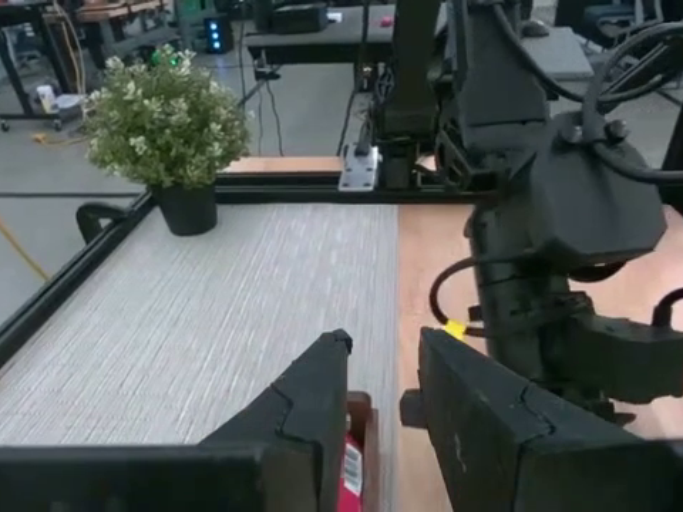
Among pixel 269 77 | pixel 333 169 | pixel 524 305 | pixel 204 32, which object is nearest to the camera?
pixel 524 305

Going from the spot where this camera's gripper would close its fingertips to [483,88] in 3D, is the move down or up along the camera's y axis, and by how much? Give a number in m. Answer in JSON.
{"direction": "up", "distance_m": 0.122}

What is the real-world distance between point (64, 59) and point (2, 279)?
8.736ft

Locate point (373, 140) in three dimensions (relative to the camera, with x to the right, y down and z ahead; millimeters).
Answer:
(43, -159, 635)

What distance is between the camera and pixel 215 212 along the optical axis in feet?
1.99

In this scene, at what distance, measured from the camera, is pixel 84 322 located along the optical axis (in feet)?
1.51

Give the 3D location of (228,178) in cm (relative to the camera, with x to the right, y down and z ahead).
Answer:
(-17.4, -11.8, 70.4)

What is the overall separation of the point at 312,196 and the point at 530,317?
1.437ft

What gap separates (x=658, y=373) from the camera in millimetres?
219

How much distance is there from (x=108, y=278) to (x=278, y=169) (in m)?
0.33

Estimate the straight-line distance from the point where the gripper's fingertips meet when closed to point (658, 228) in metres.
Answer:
0.17

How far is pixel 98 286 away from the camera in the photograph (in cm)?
51.3

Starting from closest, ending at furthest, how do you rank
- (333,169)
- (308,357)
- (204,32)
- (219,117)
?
1. (308,357)
2. (219,117)
3. (333,169)
4. (204,32)

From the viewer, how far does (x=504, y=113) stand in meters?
0.28

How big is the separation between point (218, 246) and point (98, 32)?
4384 mm

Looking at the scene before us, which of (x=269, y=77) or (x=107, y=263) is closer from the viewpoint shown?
(x=107, y=263)

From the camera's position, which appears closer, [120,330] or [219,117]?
[120,330]

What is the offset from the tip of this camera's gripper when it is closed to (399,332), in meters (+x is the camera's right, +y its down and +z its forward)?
(0.044, 0.050, 0.317)

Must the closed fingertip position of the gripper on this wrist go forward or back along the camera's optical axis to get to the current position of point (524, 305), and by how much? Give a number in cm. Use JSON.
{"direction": "forward", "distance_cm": 14.9}

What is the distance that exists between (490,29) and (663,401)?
299mm

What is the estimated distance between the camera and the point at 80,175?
2990 millimetres

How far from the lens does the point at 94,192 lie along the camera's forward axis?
2765 millimetres

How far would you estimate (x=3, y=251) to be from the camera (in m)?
2.24

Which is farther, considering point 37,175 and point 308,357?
point 37,175

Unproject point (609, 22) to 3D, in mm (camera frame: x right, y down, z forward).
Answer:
(2098, -1832, 3619)

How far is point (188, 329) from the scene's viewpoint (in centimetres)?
44.5

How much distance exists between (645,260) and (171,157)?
0.52 meters
